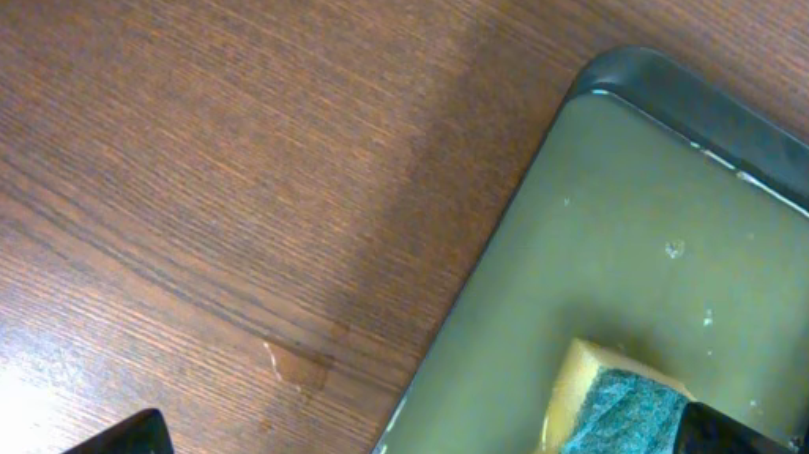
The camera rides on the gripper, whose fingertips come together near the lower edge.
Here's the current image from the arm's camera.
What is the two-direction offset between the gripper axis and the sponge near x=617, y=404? Go 76 mm right and 72 mm down.
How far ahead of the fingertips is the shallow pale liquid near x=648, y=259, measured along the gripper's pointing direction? That'd be 134 mm.
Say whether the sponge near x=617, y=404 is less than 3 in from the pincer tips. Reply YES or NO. NO.
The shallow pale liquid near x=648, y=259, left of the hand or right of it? Pretty sure it's right.
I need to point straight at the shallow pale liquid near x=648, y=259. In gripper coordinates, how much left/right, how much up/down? It's 100 mm right and 31 mm down.
